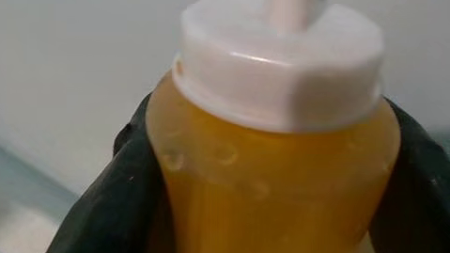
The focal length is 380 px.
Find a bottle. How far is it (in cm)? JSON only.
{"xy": [272, 128], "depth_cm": 5.9}
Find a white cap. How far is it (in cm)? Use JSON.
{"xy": [267, 67], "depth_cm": 5.6}
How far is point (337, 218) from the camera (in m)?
0.062
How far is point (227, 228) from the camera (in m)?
0.062
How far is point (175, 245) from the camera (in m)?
0.069
